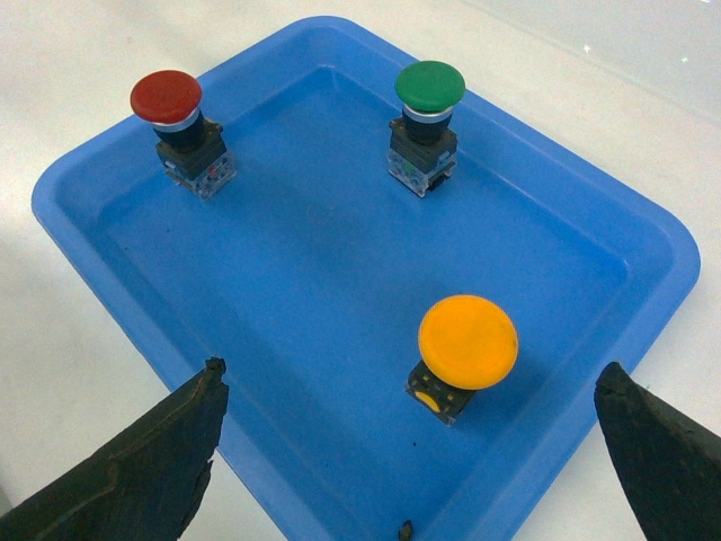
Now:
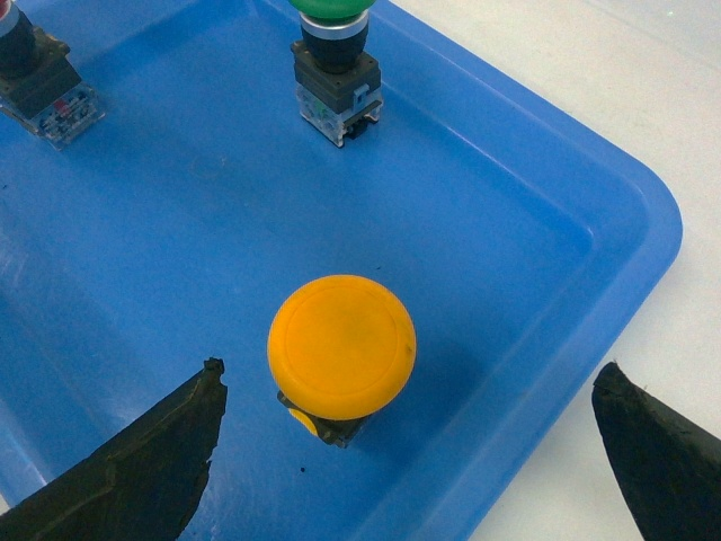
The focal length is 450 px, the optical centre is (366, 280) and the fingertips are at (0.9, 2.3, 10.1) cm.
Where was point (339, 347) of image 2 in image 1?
[468, 341]
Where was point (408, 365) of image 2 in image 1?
[514, 354]
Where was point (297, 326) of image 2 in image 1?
[440, 328]
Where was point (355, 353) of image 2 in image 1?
[479, 345]
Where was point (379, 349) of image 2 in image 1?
[495, 343]
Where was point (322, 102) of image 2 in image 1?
[412, 164]
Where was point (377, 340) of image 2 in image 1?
[493, 337]
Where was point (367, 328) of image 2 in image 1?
[486, 329]
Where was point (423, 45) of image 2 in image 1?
[487, 119]
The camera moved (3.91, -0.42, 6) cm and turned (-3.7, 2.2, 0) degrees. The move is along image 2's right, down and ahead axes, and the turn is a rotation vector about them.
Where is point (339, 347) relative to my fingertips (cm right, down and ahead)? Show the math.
In image 1: (468, 341)
Lens distortion: small
Without the rotation = (468, 341) rotated by (3.7, -2.2, 0) degrees = (449, 311)
Parallax in x = 449 - 339 = 110 px
Pixels from centre = 449 - 366 = 83 px
Depth = (focal length * move right - pixels from centre * move ahead) / parallax = (450 * 3.91 - 83 * 6) / 110 = (1759.5 - 498) / 110 = 1261.5 / 110 = 11.5 cm
Right of the camera = (x - centre x) * depth / focal length = (339 - 366) * 11.5 / 450 = -0.7 cm
Down from the camera = (y - centre y) * depth / focal length = (347 - 280) * 11.5 / 450 = 1.7 cm
From the fingertips = (right, down, depth) - fingertips = (-0.7, 1.7, 11.5) - (0.9, 2.3, 10.1) = (-1.6, -0.6, 1.4) cm
Between the fingers? maybe
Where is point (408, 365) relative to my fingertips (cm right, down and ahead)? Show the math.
In image 1: (514, 354)
Lens distortion: small
Without the rotation = (514, 354) rotated by (3.7, -2.2, 0) degrees = (494, 324)
Parallax in x = 494 - 408 = 86 px
Pixels from centre = 494 - 366 = 128 px
Depth = (focal length * move right - pixels from centre * move ahead) / parallax = (450 * 3.91 - 128 * 6) / 86 = (1759.5 - 768) / 86 = 991.5 / 86 = 11.5 cm
Right of the camera = (x - centre x) * depth / focal length = (408 - 366) * 11.5 / 450 = 1.1 cm
Down from the camera = (y - centre y) * depth / focal length = (365 - 280) * 11.5 / 450 = 2.2 cm
From the fingertips = (right, down, depth) - fingertips = (1.1, 2.2, 11.5) - (0.9, 2.3, 10.1) = (0.2, -0.1, 1.4) cm
Between the fingers? maybe
